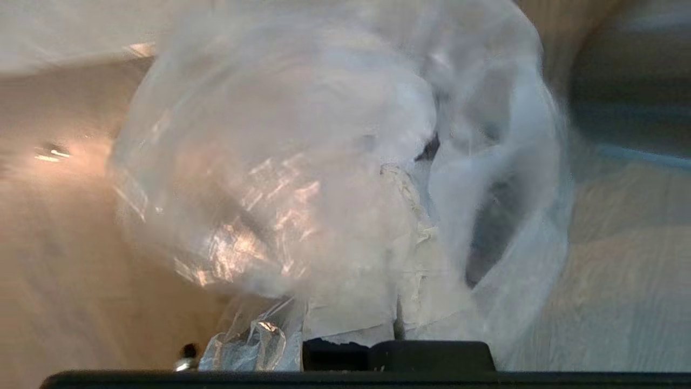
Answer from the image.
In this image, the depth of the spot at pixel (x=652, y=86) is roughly 357 mm.
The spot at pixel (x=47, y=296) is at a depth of 696 mm.
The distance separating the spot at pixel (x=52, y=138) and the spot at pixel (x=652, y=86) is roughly 868 mm.
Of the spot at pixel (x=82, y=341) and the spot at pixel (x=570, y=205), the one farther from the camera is the spot at pixel (x=82, y=341).
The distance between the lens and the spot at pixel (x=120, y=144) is 587 mm.
